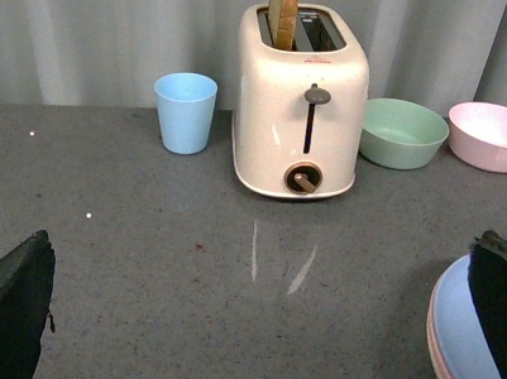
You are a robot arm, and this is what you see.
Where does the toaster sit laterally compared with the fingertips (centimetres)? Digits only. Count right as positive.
7.3
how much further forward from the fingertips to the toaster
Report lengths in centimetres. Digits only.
36.2
